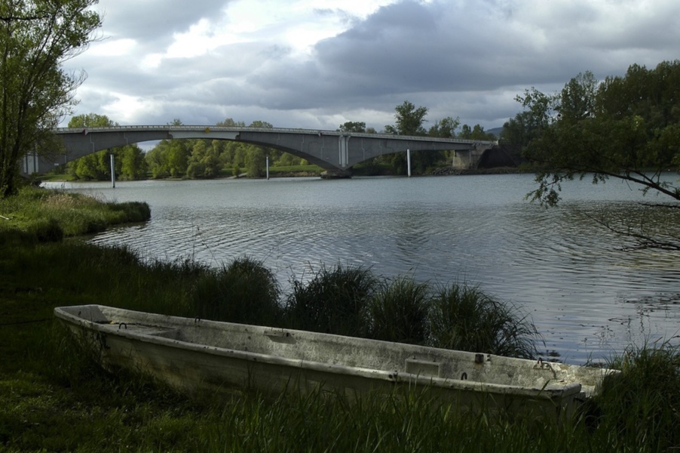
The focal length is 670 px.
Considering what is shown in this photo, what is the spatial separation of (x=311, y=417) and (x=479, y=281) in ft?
36.6

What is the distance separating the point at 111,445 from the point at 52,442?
17.6 inches

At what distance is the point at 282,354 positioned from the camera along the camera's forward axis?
7.21m

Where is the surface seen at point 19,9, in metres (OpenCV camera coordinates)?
(-11.10, -7.52, 23.36)

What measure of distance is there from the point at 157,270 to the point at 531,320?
286 inches

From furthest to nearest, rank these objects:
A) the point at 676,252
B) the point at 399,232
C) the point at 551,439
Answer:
the point at 399,232 → the point at 676,252 → the point at 551,439

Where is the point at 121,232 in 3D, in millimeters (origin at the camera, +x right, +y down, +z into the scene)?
(-9057, 235, 27938)

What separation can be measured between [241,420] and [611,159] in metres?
7.89

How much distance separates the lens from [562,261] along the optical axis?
59.2ft

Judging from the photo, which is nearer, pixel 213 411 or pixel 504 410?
pixel 504 410

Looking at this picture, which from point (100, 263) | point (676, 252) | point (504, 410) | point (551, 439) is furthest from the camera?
point (676, 252)

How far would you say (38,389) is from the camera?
6.21 m

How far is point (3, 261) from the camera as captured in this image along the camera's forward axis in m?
12.9

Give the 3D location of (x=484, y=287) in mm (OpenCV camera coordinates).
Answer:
(3073, 1292, 14328)

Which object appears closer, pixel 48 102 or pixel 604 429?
pixel 604 429

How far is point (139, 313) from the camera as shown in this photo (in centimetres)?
829

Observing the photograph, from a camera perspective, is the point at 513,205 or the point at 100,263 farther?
the point at 513,205

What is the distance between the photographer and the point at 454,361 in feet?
20.6

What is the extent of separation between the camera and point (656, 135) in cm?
1030

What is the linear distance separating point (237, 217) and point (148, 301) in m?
25.7

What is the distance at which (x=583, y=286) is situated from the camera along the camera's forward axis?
14469mm

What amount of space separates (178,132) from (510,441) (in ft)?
239

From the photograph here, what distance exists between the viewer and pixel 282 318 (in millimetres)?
9570
